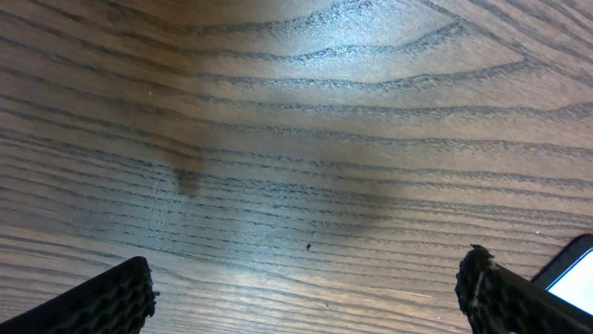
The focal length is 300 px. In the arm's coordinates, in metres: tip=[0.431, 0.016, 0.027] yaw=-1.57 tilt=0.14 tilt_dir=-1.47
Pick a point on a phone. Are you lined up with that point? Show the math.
Phone: pixel (565, 277)
Spot straight below the gripper: (283, 214)
Gap right in the picture ≈ 0.151 m
Gap up in the picture ≈ -0.049 m
Picture right, in the arm's axes = (cos(yaw), sin(yaw)) = (cos(-1.57), sin(-1.57)) = (0.001, -1.000)
Picture up, in the arm's axes = (-sin(yaw), cos(yaw)) = (1.000, 0.001)
Move = gap right × picture right + gap up × picture up = 0.151 × (0.001, -1.000) + (-0.049) × (1.000, 0.001) = (-0.049, -0.151) m
New position = tip + move = (0.431, 0.016) + (-0.049, -0.151) = (0.382, -0.135) m
Length of the move = √((-0.049)² + (-0.151)²) = 0.159 m
Lined up (within 0.02 m)? 0.159 ≥ 0.02, so no
